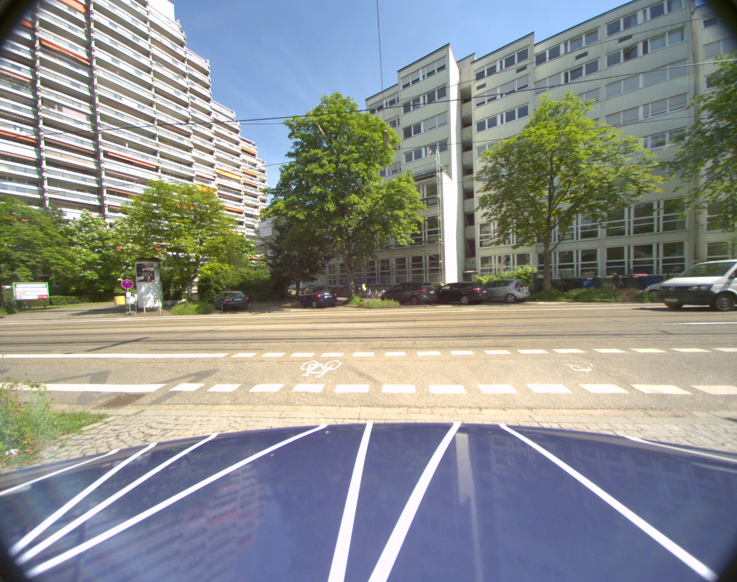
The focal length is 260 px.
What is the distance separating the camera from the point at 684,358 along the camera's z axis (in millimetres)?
5059

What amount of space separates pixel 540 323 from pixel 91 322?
2336 centimetres

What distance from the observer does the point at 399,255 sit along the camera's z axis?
26.9 meters

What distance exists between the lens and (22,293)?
96.2 feet

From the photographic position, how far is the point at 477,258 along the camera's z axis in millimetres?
29391

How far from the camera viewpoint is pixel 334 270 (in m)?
30.8

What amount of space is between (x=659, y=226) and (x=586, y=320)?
22.6m

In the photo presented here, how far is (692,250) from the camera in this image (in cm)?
2487

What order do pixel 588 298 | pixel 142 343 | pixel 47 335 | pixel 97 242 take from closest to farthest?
pixel 142 343, pixel 47 335, pixel 588 298, pixel 97 242

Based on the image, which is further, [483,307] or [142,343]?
[483,307]

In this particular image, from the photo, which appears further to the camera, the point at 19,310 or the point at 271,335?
the point at 19,310

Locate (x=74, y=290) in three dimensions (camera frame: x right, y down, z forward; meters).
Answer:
(-37.40, -0.48, 32.81)

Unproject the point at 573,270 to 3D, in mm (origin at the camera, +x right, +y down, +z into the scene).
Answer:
(20615, -2323, 26151)

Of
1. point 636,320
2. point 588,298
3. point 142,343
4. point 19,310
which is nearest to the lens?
point 142,343

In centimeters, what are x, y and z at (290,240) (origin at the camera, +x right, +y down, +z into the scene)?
(-581, -392, 1894)

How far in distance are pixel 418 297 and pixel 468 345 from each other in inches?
394

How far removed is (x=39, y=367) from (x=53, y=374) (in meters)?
1.11

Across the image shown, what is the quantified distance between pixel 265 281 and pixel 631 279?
1228 inches

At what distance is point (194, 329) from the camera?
36.2 feet

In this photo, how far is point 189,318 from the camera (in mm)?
15757

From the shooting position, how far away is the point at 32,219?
925 inches

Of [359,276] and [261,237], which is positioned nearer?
[359,276]

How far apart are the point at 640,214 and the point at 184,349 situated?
39.3 meters
